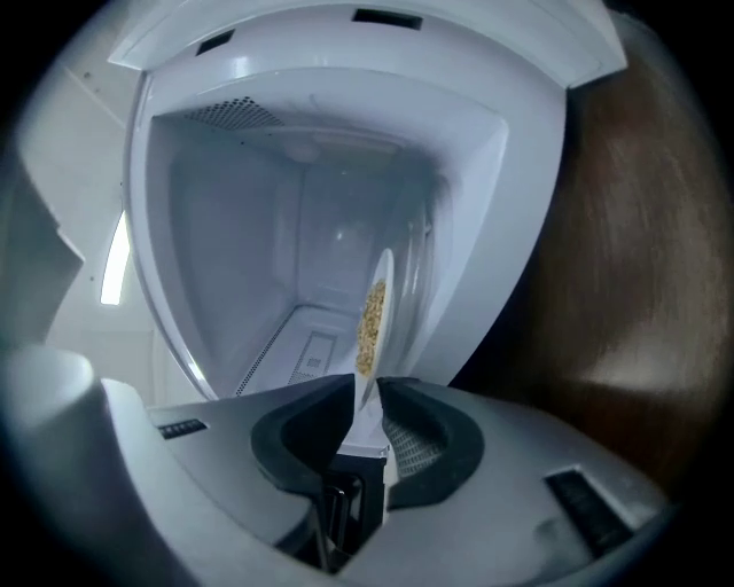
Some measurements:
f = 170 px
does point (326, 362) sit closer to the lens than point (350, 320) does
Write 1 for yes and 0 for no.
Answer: 1
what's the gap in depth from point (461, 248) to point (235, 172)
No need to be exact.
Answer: 51 millimetres
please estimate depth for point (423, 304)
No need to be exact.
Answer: 97 millimetres
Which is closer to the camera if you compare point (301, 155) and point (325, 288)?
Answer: Point (301, 155)
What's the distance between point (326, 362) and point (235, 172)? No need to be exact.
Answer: 300 millimetres
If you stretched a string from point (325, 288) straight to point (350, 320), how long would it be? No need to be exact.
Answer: 90 millimetres
